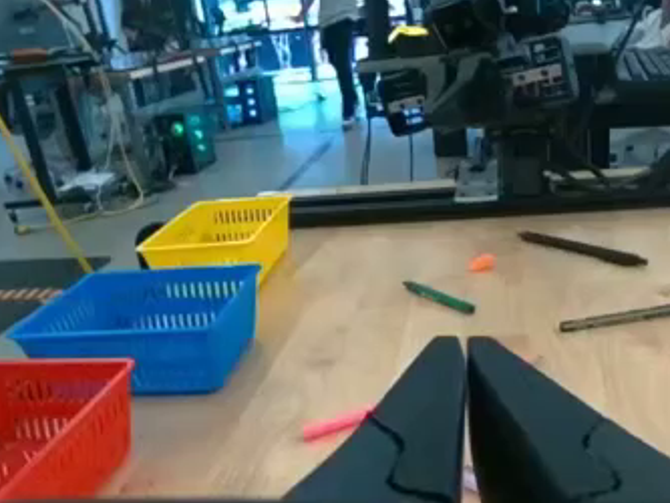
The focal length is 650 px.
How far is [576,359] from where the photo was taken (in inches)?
17.06

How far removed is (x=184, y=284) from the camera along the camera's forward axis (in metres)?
0.55

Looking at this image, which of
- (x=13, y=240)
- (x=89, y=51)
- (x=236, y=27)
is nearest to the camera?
(x=13, y=240)

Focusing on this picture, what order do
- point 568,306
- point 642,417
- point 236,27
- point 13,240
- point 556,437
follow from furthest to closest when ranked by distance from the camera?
point 236,27
point 13,240
point 568,306
point 642,417
point 556,437

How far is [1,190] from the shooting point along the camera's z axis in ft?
17.23

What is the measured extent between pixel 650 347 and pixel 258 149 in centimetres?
515.6

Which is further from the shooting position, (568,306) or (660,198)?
(660,198)

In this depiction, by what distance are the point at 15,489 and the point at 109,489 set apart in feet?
0.26

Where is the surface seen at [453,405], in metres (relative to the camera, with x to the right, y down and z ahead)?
(0.014, 0.018, 0.077)

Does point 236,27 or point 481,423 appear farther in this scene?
point 236,27

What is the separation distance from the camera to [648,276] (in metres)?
0.53

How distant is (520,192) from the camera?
2.396ft

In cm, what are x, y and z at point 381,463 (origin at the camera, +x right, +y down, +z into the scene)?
(0.5, 2.1, 6.4)

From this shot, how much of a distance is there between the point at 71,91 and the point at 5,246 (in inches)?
56.74

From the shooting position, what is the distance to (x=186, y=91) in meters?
5.74

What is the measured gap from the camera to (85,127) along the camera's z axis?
495.5 cm

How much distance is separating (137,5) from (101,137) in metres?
1.02

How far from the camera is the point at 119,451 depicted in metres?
0.40

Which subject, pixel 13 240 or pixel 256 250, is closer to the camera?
pixel 256 250

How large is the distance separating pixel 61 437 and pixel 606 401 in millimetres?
304

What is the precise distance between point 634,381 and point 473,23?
0.33 metres

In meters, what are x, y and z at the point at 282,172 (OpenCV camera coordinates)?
(-0.358, -0.568, 4.745)

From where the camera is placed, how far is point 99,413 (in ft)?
1.22
